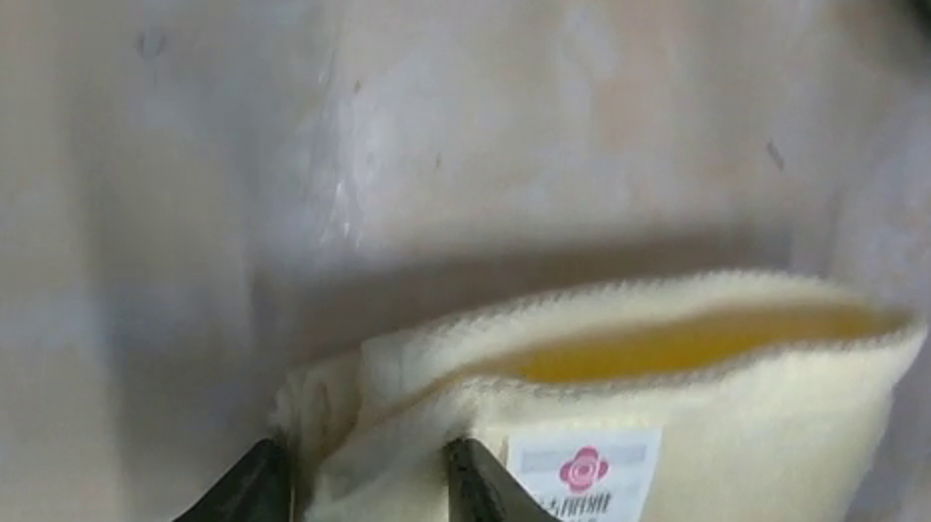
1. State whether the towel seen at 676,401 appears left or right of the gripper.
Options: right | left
right
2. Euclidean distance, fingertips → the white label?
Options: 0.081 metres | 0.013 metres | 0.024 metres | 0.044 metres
0.044 metres
